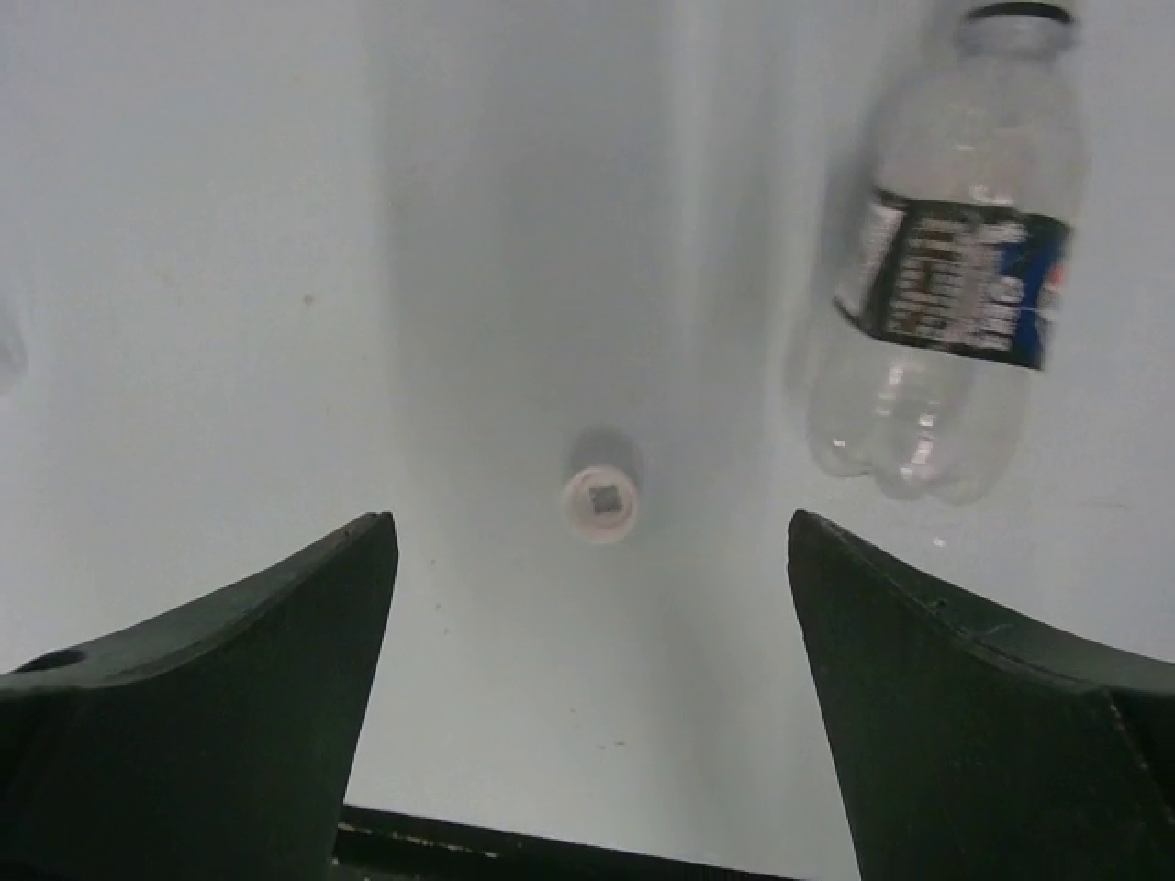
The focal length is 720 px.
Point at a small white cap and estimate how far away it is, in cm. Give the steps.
Position in the image: (601, 494)
Endpoints: (600, 465), (600, 544)
Size in the image = 544 - 465 = 79 px
Physical size ~ 3.3 cm
Depth = focal length * physical size / size in the image = 720 * 3.3 / 79 = 30.1 cm
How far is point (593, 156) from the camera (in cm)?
26.9
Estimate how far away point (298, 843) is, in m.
0.10
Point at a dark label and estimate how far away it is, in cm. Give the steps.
Position in the image: (951, 276)
Endpoints: (856, 257), (1059, 294)
Size in the image = sqrt((1059 - 856)**2 + (294 - 257)**2) = 206 px
Physical size ~ 5.6 cm
Depth = focal length * physical size / size in the image = 720 * 5.6 / 206 = 19.6 cm
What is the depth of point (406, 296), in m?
0.30
